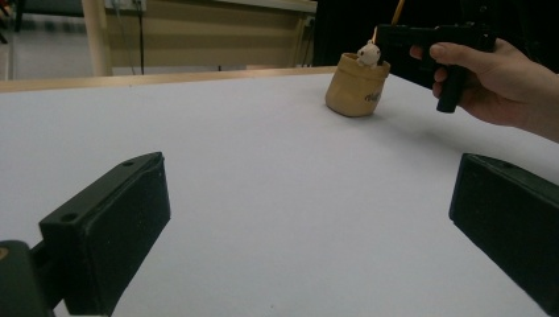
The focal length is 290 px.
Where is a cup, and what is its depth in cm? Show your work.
Pixel: (356, 89)
Edge pixels: (346, 115), (364, 65)
Apparent size = sqrt((364 - 346)^2 + (115 - 65)^2) = 53 px
Physical size ≈ 7.1 cm
Depth = focal length * physical size / apparent size = 290 * 7.1 / 53 = 38.8 cm
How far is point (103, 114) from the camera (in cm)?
30.6
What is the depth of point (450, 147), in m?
0.391
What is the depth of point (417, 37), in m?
0.367
